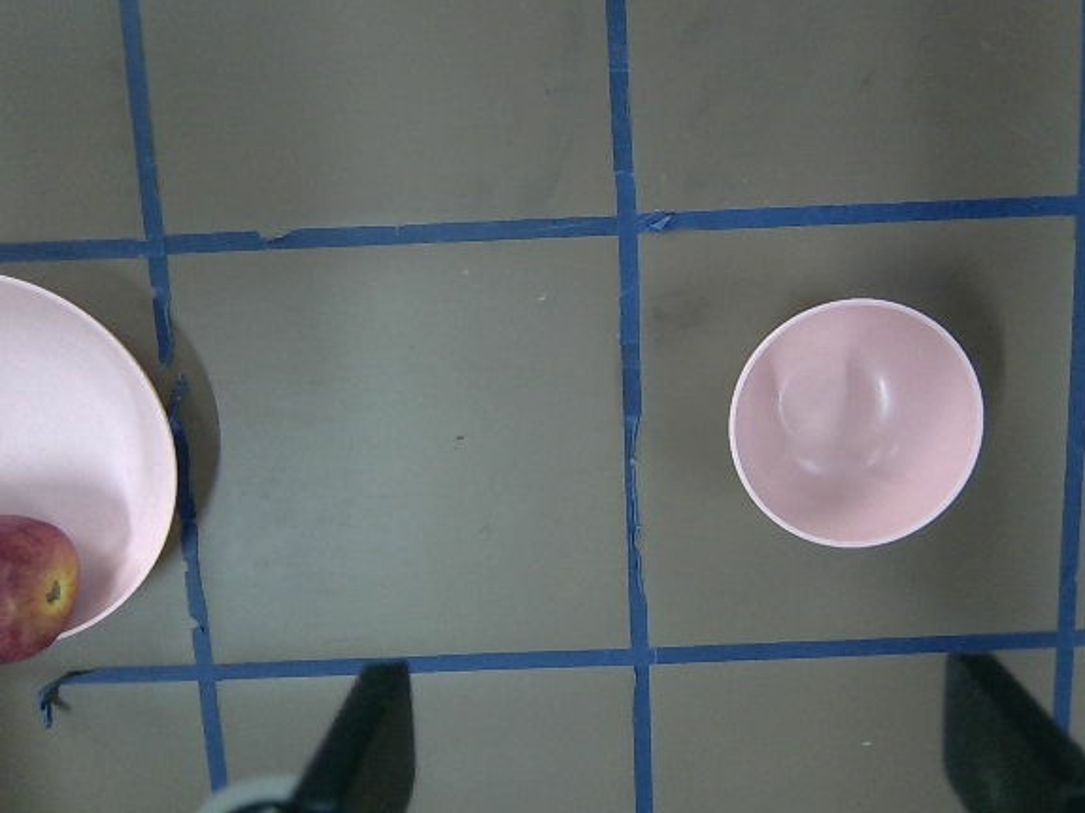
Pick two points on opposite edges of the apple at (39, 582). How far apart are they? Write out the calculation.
Actual span ≈ 6.3 cm
Edge pixels: (39, 521), (39, 651)
Span in the image = 651 − 521 = 130 px
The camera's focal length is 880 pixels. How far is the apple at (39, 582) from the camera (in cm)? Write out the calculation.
Depth = focal length × actual span ÷ span in the image = 880 × 6.3 ÷ 130 = 42.6 cm
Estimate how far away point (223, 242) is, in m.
0.444
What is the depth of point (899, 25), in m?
0.427
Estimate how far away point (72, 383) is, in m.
0.450
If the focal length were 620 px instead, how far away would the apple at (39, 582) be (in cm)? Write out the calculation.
Depth = focal length × actual span ÷ span in the image = 620 × 6.3 ÷ 130 = 30.0 cm
